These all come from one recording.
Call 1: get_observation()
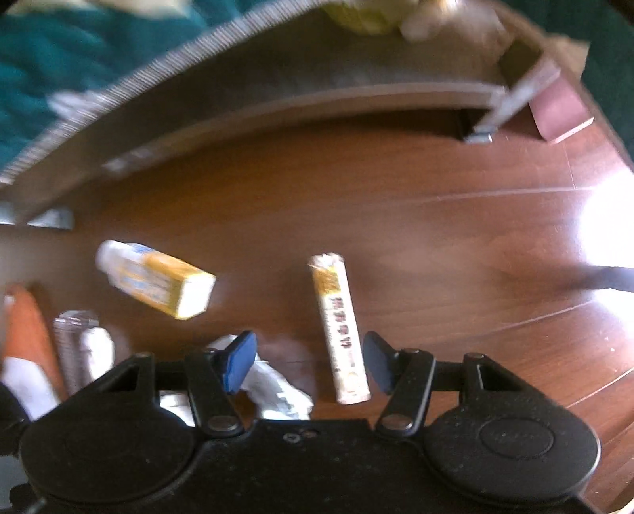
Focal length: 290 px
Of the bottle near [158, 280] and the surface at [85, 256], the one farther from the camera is the surface at [85, 256].
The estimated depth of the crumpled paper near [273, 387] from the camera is 24.2 centimeters.
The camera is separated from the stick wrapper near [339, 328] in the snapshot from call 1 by 27.0 centimeters.
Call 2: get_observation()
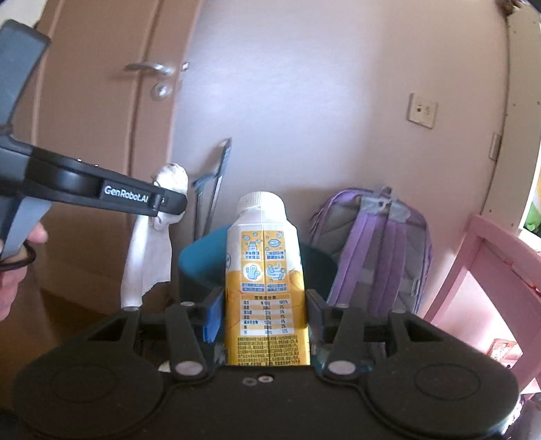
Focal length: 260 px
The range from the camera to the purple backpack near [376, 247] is 59.5 centimeters.
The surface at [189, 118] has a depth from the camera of 75.9 centimeters.
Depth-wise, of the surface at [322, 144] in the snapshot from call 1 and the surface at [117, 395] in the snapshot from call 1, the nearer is the surface at [117, 395] in the snapshot from call 1.
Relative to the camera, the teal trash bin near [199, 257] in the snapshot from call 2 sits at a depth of 41.8 centimeters.
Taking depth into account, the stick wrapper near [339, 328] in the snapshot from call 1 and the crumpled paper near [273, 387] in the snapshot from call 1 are 8.2 centimeters apart.
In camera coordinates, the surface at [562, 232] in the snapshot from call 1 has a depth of 24.6 centimeters.
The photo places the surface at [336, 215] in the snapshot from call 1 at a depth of 27.9 centimeters.
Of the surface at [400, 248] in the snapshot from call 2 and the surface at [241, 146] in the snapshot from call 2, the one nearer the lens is the surface at [400, 248] in the snapshot from call 2.
